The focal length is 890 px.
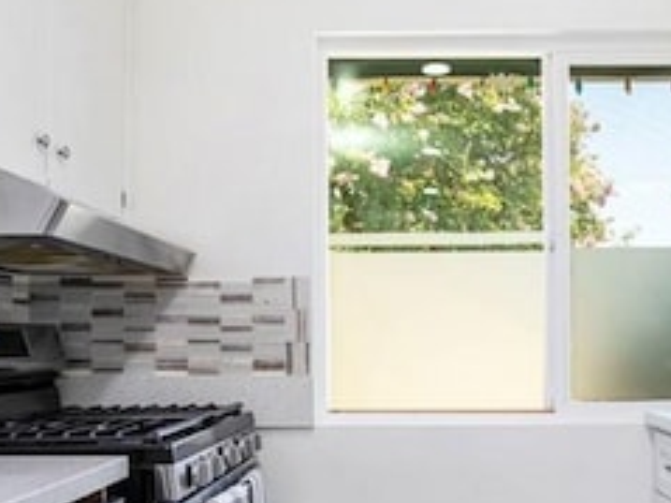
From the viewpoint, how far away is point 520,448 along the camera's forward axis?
8.67 ft

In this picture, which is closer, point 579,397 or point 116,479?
point 116,479

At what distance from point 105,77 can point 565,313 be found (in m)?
1.55

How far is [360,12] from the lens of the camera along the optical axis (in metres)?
2.83

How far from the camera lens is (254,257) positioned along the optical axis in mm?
2780

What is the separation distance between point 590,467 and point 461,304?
2.14 feet

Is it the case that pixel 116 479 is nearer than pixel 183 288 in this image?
Yes

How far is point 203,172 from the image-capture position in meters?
2.82

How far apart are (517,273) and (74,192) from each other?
4.47 feet

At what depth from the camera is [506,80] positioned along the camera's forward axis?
2.90 meters

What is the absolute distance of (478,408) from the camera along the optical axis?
110 inches

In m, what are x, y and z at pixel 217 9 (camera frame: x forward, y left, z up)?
(2.87, 0.36, 0.74)

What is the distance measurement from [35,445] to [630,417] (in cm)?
177

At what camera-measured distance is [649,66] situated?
284cm

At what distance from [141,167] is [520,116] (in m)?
1.21

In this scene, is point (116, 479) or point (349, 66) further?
point (349, 66)

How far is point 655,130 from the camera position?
9.30 ft

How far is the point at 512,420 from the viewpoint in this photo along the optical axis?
8.84ft

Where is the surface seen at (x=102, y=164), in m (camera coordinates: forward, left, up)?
(2.56, 0.64, 0.23)

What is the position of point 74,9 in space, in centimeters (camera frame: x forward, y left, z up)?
(241, 67, 61)

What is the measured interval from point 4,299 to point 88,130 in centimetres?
57
